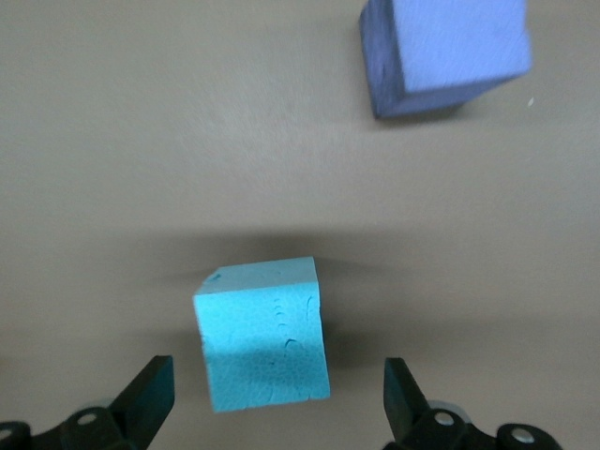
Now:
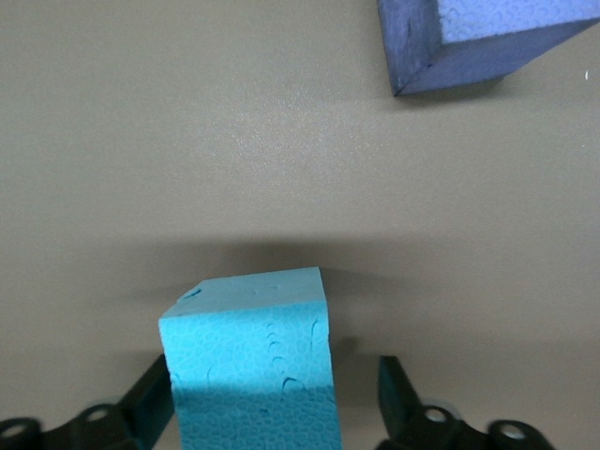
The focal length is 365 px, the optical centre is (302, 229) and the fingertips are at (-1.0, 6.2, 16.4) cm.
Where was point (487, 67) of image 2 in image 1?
[446, 99]
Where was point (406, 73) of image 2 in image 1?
[383, 104]
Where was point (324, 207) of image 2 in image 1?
[318, 208]
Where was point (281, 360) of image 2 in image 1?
[284, 326]
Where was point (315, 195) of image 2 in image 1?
[310, 198]
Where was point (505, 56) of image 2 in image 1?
[458, 94]
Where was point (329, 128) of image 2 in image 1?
[322, 145]
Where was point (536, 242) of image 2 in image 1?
[492, 236]
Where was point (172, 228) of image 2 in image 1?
[192, 225]
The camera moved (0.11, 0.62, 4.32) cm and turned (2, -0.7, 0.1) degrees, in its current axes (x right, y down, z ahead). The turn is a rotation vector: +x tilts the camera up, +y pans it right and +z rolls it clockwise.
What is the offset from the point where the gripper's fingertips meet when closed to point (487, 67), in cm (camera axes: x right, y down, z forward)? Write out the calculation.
In image 1: (446, 99)
Lens distortion: small
Corrected for the turn = (446, 99) rotated by (-2, 0.7, -0.1) degrees = (449, 112)
Parallax in y = 112 − 67 = 45 px
Pixels from centre = 112 − 229 = -117 px
Depth = (focal length × move down − pixels from centre × move ahead) / parallax = (365 × 0.62 − (-117) × 4.32) / 45 = (226.3 − (-505.44)) / 45 = 731.74 / 45 = 16.3 cm
Right of the camera = (x − centre x) × depth / focal length = (487 − 302) × 16.3 / 365 = 8.3 cm
Down from the camera = (y − centre y) × depth / focal length = (67 − 229) × 16.3 / 365 = -7.2 cm
Offset = (right, down, depth) − fingertips = (8.3, -7.2, 16.3) − (-1.0, 6.2, 16.4) = (9.3, -13.4, -0.1) cm
Between the fingers? no
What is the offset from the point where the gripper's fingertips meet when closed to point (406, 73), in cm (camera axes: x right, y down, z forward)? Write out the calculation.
In image 1: (383, 104)
Lens distortion: small
Corrected for the turn = (383, 104) rotated by (-2, 0.7, -0.1) degrees = (387, 118)
Parallax in y = 118 − 73 = 45 px
Pixels from centre = 118 − 229 = -111 px
Depth = (focal length × move down − pixels from centre × move ahead) / parallax = (365 × 0.62 − (-111) × 4.32) / 45 = (226.3 − (-479.52)) / 45 = 705.82 / 45 = 15.7 cm
Right of the camera = (x − centre x) × depth / focal length = (406 − 302) × 15.7 / 365 = 4.5 cm
Down from the camera = (y − centre y) × depth / focal length = (73 − 229) × 15.7 / 365 = -6.7 cm
Offset = (right, down, depth) − fingertips = (4.5, -6.7, 15.7) − (-1.0, 6.2, 16.4) = (5.5, -12.9, -0.7) cm
Between the fingers? no
